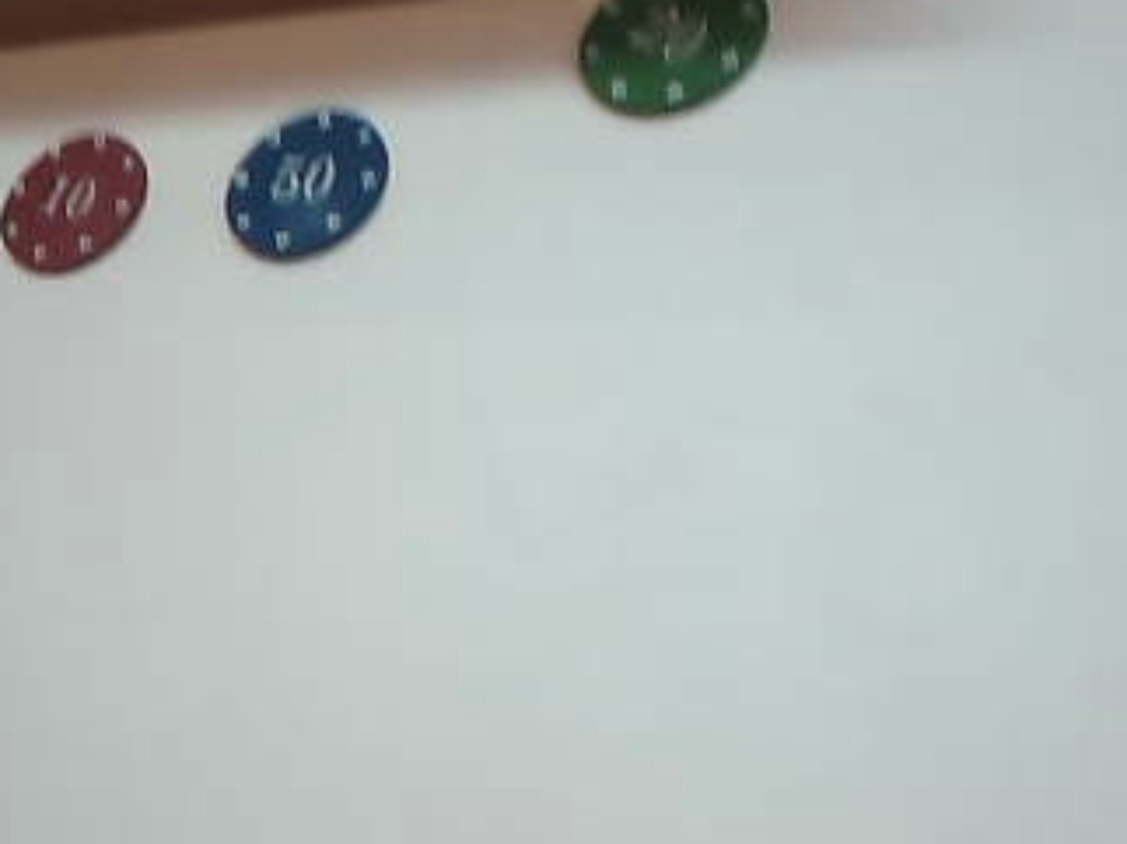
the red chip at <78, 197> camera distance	14.7 inches.
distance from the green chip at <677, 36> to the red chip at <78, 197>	5.5 inches.
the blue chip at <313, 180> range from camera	13.7 inches.
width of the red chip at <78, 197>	1.5 inches.
